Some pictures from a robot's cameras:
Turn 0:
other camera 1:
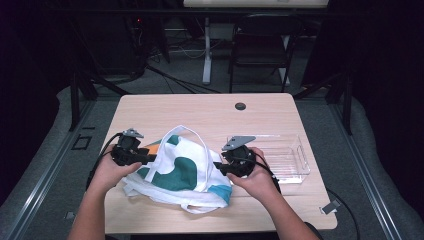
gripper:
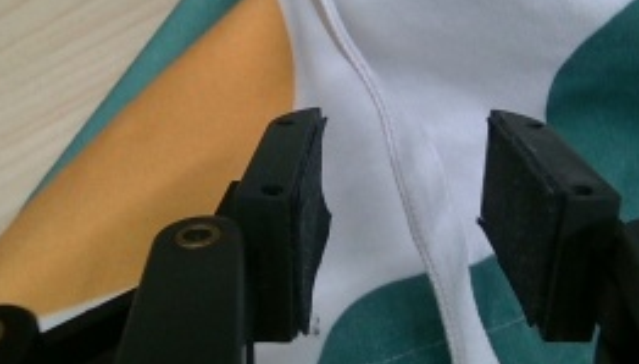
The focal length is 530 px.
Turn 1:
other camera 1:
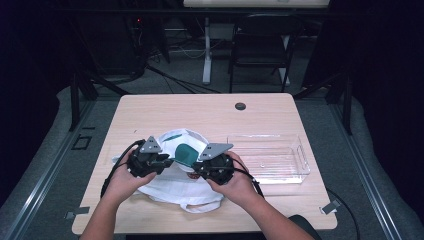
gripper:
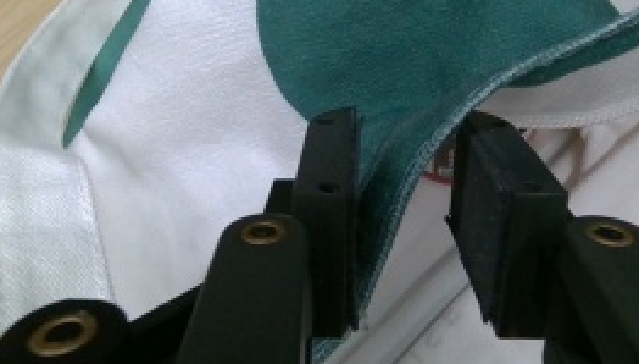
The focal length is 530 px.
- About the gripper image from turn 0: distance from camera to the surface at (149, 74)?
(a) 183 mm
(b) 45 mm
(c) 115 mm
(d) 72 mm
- a
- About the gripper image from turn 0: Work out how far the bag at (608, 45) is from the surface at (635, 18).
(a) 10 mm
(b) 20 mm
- a
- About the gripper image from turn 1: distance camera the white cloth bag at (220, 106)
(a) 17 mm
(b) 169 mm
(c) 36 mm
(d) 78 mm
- b
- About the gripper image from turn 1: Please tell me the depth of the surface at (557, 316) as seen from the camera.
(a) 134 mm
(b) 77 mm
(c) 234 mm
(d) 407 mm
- b
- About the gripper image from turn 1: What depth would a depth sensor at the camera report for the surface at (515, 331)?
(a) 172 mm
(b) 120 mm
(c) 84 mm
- c
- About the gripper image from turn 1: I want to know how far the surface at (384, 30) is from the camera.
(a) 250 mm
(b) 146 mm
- b
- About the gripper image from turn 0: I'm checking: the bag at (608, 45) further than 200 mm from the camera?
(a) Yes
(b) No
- b
